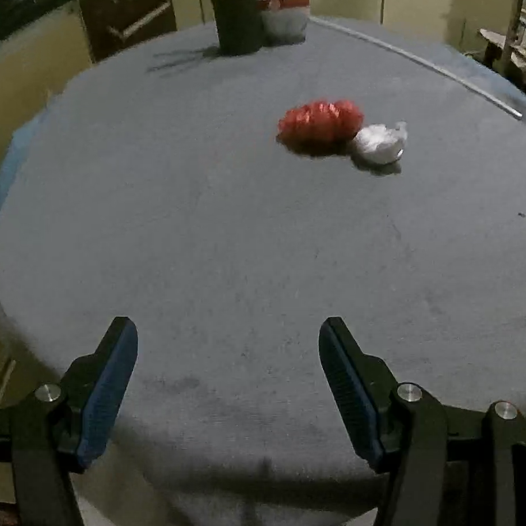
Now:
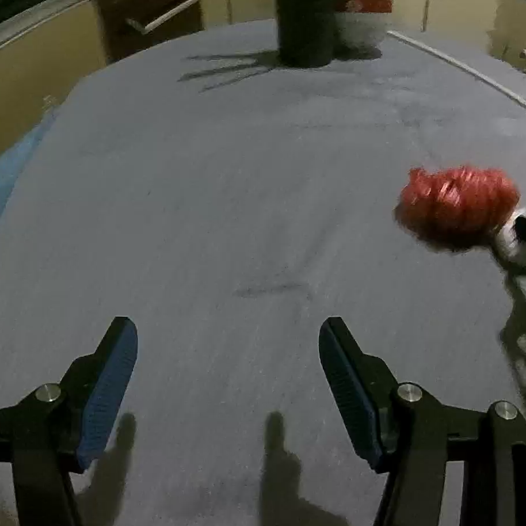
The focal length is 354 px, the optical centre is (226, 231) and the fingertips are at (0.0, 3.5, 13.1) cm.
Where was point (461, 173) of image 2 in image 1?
[315, 104]
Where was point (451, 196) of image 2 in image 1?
[304, 117]
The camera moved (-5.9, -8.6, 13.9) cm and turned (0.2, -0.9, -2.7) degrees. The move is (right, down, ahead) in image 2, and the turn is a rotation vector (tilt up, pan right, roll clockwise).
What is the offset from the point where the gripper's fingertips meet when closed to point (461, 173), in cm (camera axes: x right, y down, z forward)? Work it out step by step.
Match in image 1: (315, 104)
Lens distortion: too large to triangulate
Depth by eye ≈ 20.1 cm
Right of the camera ≈ 16.1 cm
Down from the camera ≈ -4.0 cm
From the fingertips = (right, down, depth) - fingertips = (16.1, -4.0, 20.1) - (0.0, 3.5, 13.1) = (16.1, -7.5, 7.0) cm
Would closing now pinch that exact spot? no
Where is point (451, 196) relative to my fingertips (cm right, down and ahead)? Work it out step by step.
Match in image 1: (304, 117)
Lens distortion: too large to triangulate
Depth by eye ≈ 20.0 cm
Right of the camera ≈ 15.0 cm
Down from the camera ≈ -2.3 cm
From the fingertips = (right, down, depth) - fingertips = (15.0, -2.3, 20.0) - (0.0, 3.5, 13.1) = (15.0, -5.8, 6.9) cm
Would closing now pinch that exact spot? no
